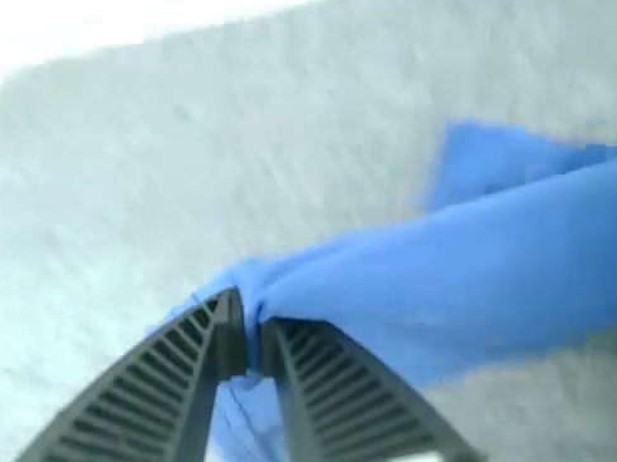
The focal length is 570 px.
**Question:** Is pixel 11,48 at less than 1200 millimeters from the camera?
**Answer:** Yes

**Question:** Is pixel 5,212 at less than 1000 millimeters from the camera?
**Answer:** Yes

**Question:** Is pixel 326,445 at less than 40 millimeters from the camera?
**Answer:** No

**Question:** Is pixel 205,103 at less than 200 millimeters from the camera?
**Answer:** No

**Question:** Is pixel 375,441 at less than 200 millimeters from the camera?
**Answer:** Yes

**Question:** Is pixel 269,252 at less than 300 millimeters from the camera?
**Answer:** No

